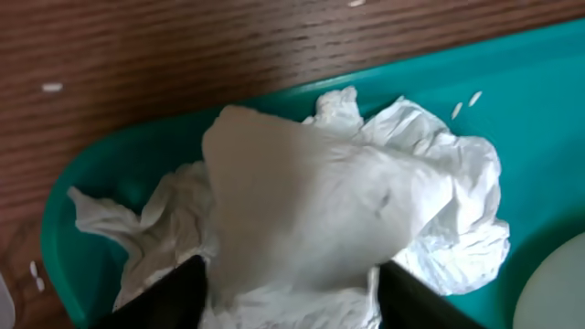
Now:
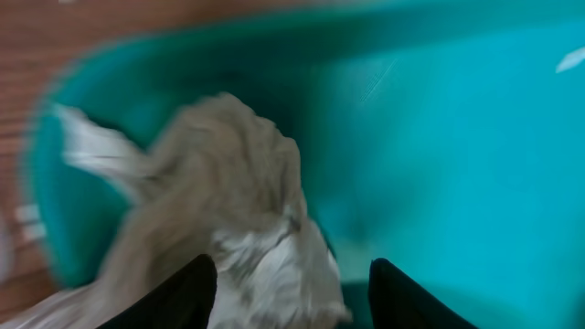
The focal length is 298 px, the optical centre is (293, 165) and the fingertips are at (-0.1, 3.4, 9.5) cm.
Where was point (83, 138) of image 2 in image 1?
[92, 209]
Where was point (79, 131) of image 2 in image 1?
[88, 204]
